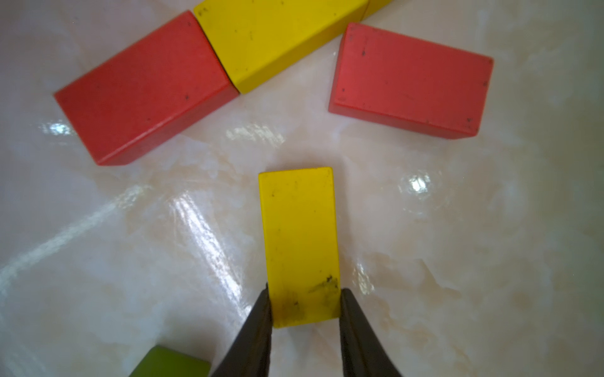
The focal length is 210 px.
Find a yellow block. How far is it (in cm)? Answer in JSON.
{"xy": [296, 193], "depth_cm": 8.3}
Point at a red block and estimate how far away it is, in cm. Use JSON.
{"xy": [162, 84], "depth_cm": 8.2}
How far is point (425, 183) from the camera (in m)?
0.10
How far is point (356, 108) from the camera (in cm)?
8.5
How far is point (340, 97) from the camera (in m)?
0.08
